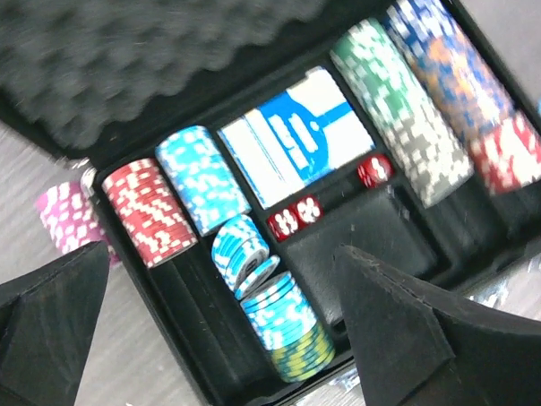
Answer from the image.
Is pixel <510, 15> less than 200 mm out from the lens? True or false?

false

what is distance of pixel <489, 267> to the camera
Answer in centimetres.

26.6 cm

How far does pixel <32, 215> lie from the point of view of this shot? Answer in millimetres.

289 mm

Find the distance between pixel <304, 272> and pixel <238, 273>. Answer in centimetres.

5.8 cm

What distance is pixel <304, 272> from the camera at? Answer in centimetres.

28.8 cm

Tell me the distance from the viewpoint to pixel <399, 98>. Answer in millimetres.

267 mm

